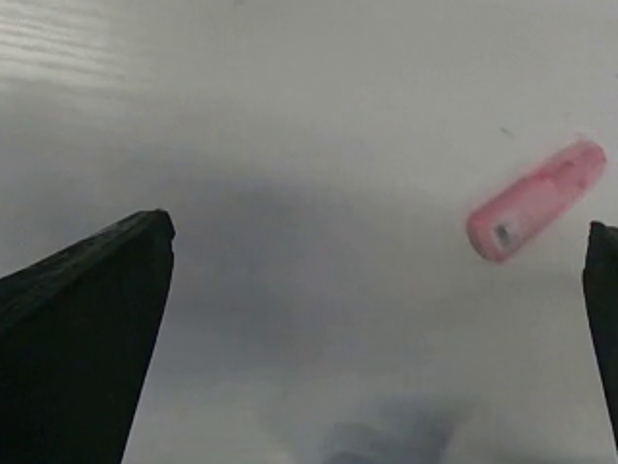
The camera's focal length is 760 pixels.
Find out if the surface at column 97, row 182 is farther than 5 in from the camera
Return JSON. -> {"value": true}
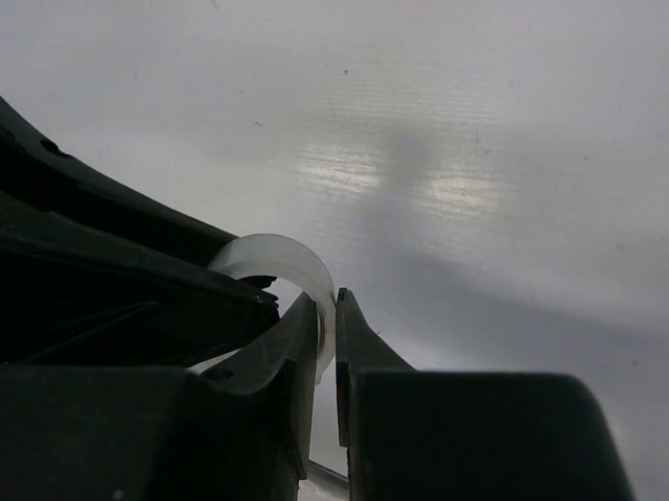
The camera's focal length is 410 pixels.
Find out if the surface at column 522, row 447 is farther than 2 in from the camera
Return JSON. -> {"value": false}
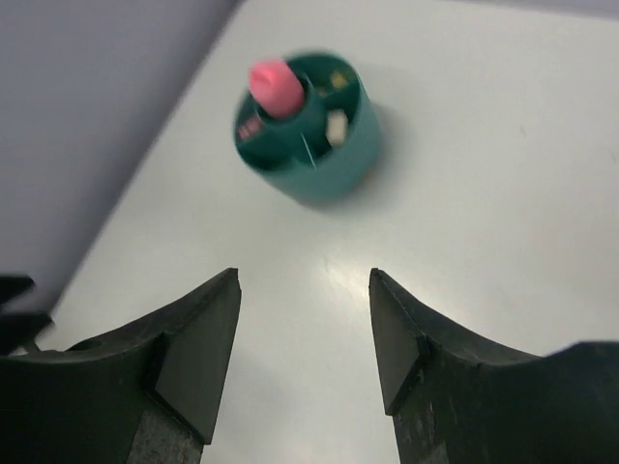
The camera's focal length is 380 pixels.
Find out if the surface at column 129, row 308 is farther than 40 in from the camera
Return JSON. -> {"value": false}
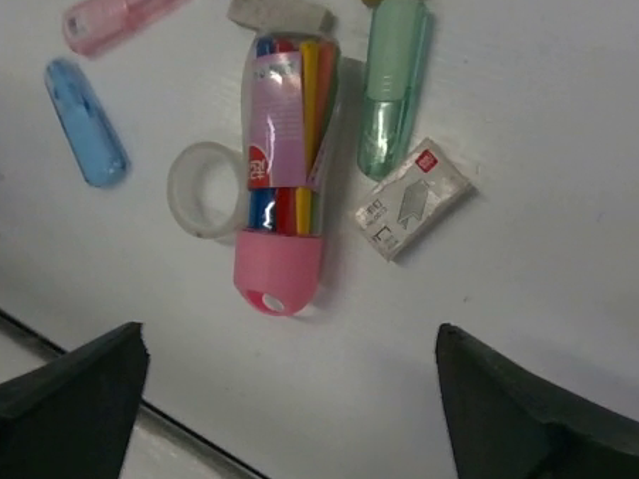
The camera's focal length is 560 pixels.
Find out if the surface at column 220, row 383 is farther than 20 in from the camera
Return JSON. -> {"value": false}
